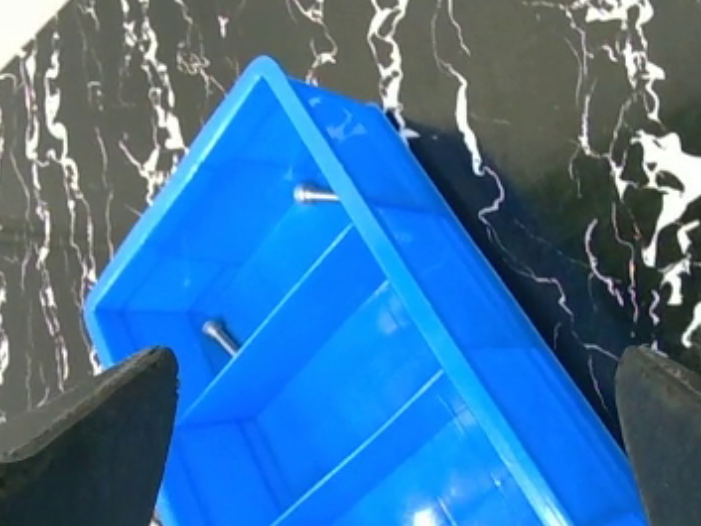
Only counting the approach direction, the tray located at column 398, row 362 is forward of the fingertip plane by 14 cm.
